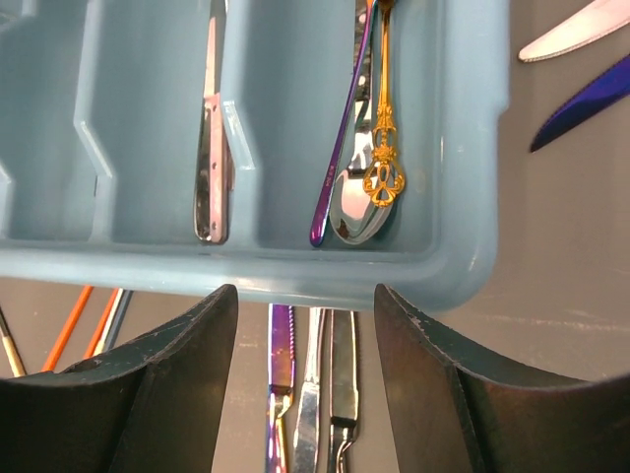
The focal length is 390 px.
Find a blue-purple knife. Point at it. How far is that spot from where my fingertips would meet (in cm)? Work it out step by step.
Where the fingertips would meet: at (305, 292), depth ≈ 14.9 cm
Blue-purple knife: at (611, 86), depth ≈ 21.5 cm
Forward = object depth − fingertip depth = 21.5 − 14.9 = 6.6 cm
Right of the fingertips ≈ 17.1 cm
Down from the fingertips ≈ -10.7 cm
Distance = √(forward² + right² + down²) = √(6.6² + 17.1² + (-10.7)²) = 21.2 cm
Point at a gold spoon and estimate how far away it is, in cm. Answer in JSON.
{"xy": [390, 176], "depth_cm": 23.8}
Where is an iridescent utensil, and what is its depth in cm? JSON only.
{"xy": [318, 227], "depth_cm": 25.0}
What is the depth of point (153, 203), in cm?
29.9
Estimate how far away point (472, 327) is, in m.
0.229
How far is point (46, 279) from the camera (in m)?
0.240
